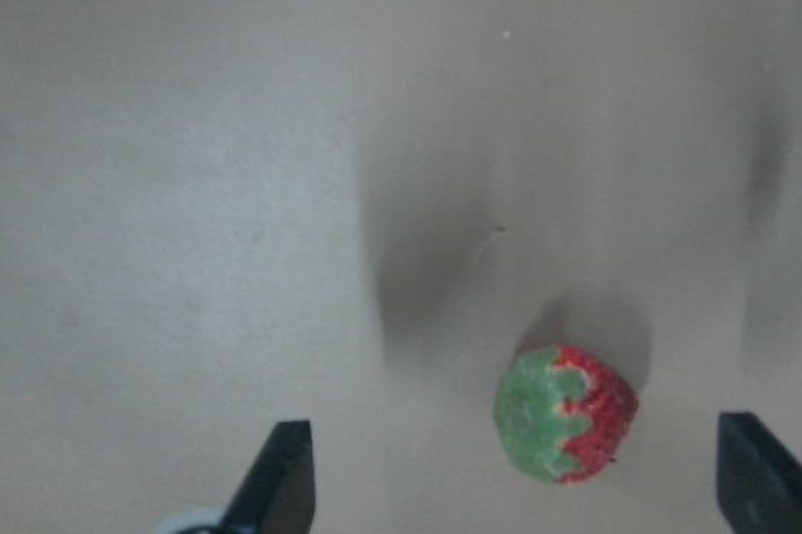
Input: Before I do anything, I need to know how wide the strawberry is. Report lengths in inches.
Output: ~1.3 in
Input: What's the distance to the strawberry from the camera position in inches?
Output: ~6.2 in
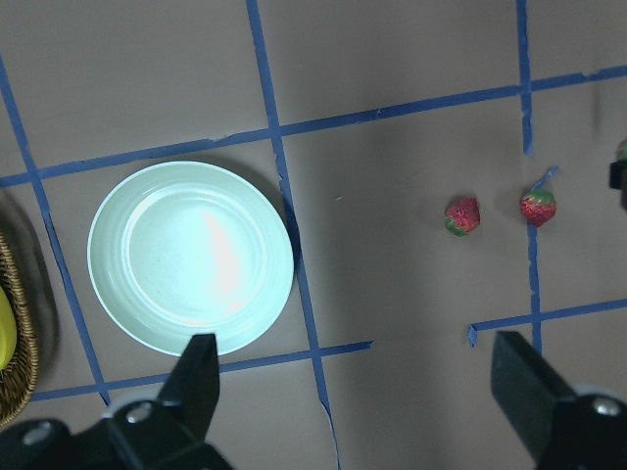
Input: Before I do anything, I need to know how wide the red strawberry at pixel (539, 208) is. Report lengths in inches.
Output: ~1.2 in
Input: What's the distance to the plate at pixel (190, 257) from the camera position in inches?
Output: ~18.1 in
